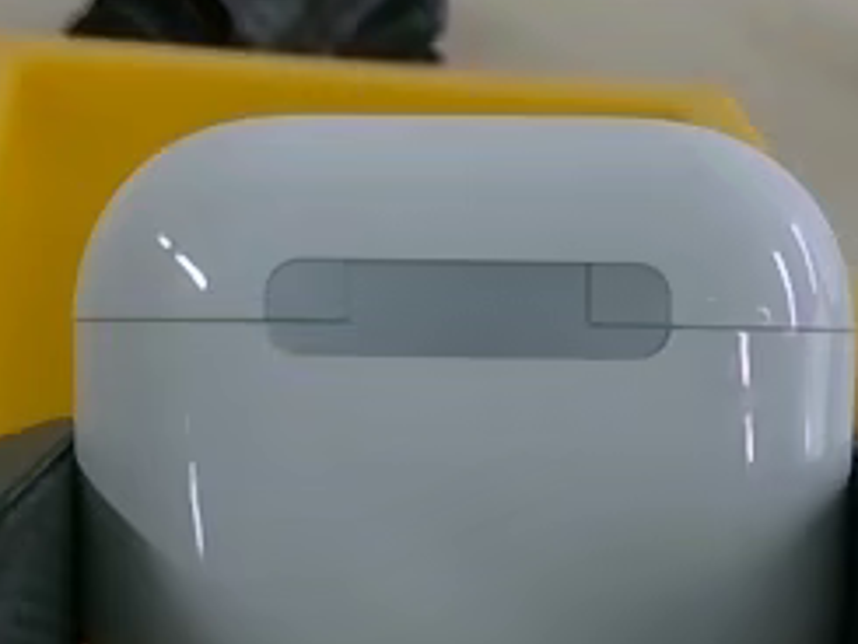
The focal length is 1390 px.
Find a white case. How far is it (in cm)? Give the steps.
Position in the image: (464, 432)
Endpoints: (75, 449), (852, 449)
Apparent size = 852 - 75 = 777 px
Physical size ≈ 5.0 cm
Depth = focal length · physical size / apparent size = 1390 · 5.0 / 777 = 8.9 cm
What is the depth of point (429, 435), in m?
0.086
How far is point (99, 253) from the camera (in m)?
0.090
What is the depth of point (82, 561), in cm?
9.2
